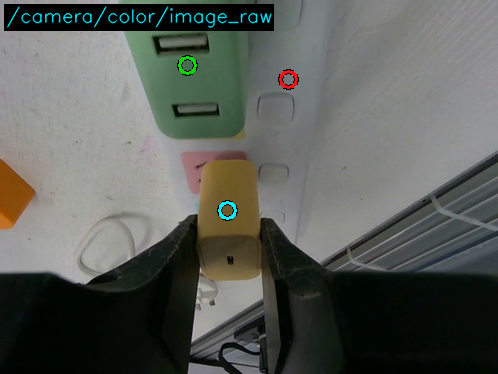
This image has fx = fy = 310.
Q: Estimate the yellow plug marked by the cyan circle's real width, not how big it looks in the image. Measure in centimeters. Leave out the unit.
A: 2.7
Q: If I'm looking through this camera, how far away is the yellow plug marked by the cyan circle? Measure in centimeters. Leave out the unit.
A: 13.2
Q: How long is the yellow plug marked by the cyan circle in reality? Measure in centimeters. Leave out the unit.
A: 5.7
